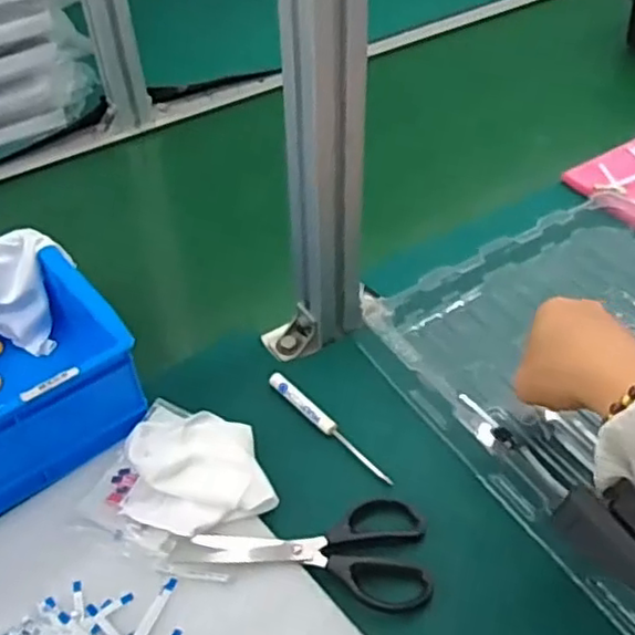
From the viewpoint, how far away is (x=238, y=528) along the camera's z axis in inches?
18.80

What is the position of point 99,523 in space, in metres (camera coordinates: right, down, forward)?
(-0.147, 0.138, 0.474)

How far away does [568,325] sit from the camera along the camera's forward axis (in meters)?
0.463

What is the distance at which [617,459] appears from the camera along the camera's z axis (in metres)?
0.383

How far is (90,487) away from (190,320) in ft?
1.762

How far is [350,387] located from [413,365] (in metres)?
0.054

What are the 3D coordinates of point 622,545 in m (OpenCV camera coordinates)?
(0.158, 0.118, 0.371)

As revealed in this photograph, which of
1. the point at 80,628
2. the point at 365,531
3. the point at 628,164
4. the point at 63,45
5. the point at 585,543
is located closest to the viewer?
the point at 585,543

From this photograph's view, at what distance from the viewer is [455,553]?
469 mm

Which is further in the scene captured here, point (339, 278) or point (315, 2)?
point (339, 278)

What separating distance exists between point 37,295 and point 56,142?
1.124ft

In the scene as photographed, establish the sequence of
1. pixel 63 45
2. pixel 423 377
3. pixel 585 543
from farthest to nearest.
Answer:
pixel 63 45
pixel 423 377
pixel 585 543

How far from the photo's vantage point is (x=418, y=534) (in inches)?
19.04

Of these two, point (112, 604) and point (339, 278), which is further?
point (339, 278)

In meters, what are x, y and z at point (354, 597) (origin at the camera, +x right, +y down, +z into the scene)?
(0.023, 0.178, 0.451)

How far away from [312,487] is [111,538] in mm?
140

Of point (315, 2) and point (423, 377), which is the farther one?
point (423, 377)

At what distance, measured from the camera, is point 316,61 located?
432 millimetres

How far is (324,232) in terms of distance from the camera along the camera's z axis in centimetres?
52.5

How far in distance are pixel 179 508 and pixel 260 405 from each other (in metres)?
0.103

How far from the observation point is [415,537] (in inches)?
19.03

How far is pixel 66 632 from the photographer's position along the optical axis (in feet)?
1.418

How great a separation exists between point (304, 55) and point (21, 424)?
0.300m
